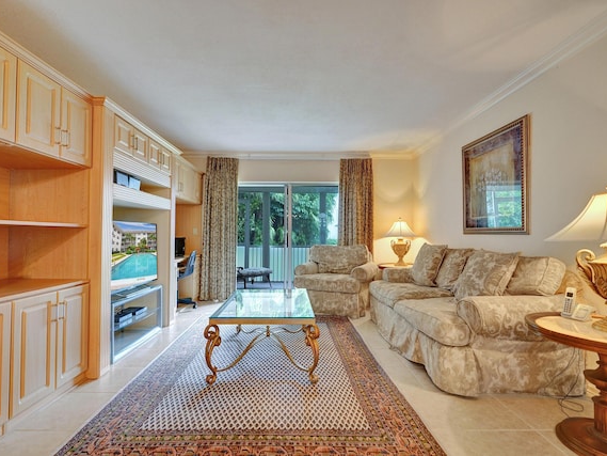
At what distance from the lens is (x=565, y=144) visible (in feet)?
7.61

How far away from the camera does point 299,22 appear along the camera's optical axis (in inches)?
76.8

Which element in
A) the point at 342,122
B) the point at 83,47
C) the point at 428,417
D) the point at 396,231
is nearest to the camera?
the point at 428,417

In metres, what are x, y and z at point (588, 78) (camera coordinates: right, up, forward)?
(1.98, 1.04, 2.13)

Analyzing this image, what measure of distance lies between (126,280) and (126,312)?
34 centimetres

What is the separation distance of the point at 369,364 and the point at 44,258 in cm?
270

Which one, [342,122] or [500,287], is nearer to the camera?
[500,287]

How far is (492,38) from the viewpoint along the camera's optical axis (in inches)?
83.9

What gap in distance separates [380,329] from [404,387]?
1.13 metres

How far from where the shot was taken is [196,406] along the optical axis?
6.19 ft

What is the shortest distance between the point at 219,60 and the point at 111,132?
1.05 m

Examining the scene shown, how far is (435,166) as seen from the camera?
4370 mm

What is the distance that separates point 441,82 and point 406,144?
6.33ft

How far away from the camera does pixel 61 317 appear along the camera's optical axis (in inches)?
77.4

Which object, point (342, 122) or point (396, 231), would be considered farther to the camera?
point (396, 231)

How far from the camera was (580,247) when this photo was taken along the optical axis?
85.7 inches

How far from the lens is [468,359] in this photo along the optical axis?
207cm

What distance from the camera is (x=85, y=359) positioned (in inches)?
87.1

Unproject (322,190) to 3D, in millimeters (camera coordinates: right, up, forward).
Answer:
(331, 653, 5241)

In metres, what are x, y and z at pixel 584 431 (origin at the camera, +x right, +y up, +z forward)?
(1.50, -1.09, 1.64)

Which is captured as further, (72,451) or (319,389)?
(319,389)

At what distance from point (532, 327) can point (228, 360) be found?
2195 mm

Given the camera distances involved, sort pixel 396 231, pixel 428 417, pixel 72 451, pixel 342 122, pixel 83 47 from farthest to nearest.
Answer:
pixel 396 231 → pixel 342 122 → pixel 83 47 → pixel 428 417 → pixel 72 451
